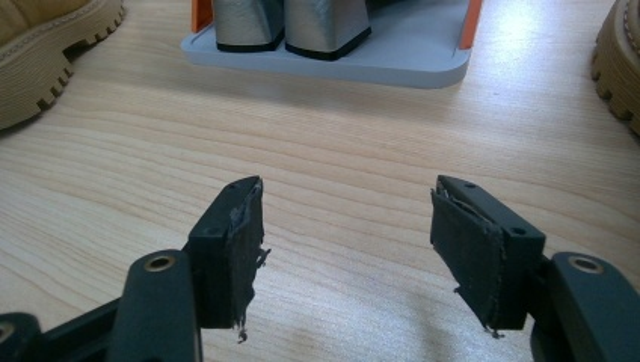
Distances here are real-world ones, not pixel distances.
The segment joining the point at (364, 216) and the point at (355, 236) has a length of 1 cm.
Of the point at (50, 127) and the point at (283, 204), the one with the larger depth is the point at (50, 127).
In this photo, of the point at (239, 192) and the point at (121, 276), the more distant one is the point at (121, 276).
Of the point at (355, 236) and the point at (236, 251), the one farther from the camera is the point at (355, 236).
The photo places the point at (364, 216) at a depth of 16 cm.
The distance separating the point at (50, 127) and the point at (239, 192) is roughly 25 cm.
